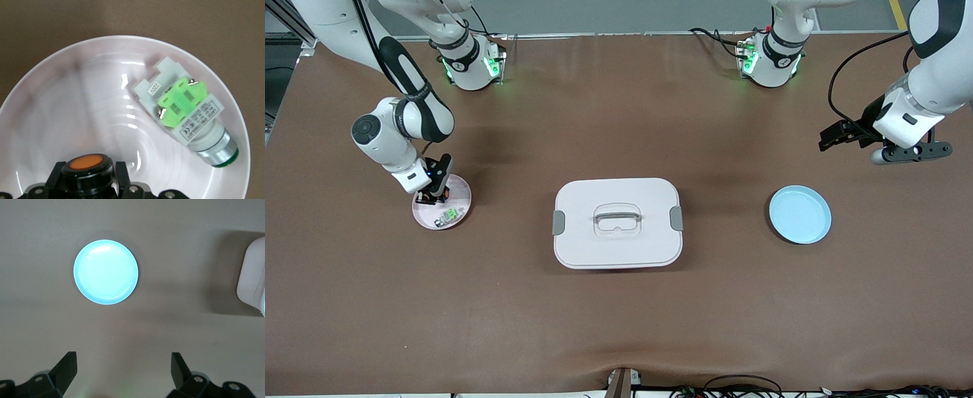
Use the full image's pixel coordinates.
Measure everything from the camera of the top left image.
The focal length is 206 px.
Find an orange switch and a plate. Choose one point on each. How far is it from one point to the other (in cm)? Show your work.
Orange switch: at (87, 162), depth ≈ 13.3 cm
Plate: at (61, 108), depth ≈ 15.0 cm
Gap across the image ≈ 4.0 cm
Depth gap = 15.0 − 13.3 = 1.7 cm
Distance = √(gap across the image² + depth gap²) = √(4.0² + 1.7²) = 4.3 cm
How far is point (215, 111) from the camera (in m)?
0.13
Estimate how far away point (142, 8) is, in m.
0.15
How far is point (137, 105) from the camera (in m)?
0.15
